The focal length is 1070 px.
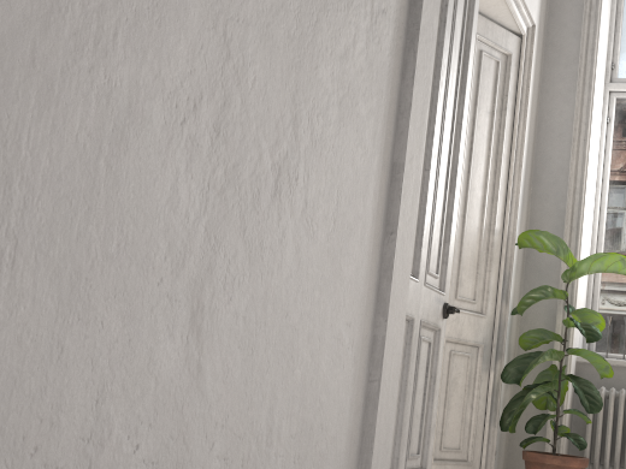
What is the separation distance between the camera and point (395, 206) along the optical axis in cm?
420

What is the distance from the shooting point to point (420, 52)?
4502 mm

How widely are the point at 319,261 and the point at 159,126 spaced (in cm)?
114

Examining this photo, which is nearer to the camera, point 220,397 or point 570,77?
point 220,397

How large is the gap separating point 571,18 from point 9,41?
5738 millimetres

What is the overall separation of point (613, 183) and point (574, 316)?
120 cm

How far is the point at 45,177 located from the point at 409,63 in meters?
2.39

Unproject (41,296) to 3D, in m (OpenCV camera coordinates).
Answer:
(-0.54, 0.12, 2.17)

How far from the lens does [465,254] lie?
611 cm

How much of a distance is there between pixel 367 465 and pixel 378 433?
242 millimetres

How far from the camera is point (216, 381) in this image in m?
2.91

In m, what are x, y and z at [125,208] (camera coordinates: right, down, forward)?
(-0.42, -0.06, 2.44)

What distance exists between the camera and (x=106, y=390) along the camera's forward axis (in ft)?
7.90

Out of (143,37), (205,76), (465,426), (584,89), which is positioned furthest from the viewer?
(584,89)

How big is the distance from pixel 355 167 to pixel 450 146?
4.84ft

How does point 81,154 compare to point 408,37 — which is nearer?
point 81,154

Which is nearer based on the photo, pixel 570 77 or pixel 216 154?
pixel 216 154

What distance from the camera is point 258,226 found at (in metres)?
3.10

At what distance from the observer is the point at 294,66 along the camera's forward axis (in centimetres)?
327

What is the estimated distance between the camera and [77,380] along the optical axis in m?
2.30

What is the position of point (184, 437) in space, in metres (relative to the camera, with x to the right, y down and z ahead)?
(-0.33, 0.52, 2.76)

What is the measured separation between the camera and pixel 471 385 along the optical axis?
6133 millimetres

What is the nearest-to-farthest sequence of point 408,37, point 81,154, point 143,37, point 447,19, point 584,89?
point 81,154 → point 143,37 → point 408,37 → point 447,19 → point 584,89
